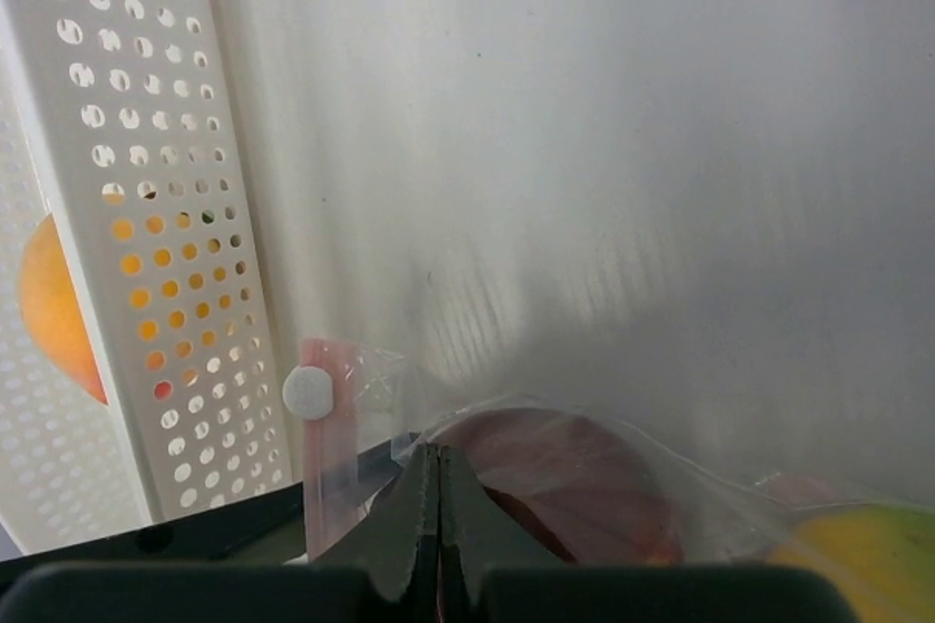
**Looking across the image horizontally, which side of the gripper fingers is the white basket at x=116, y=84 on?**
left

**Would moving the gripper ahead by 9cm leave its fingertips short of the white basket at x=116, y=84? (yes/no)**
Yes.

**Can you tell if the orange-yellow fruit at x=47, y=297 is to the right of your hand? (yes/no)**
No.

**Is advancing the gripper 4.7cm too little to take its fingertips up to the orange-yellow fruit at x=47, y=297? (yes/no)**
Yes.

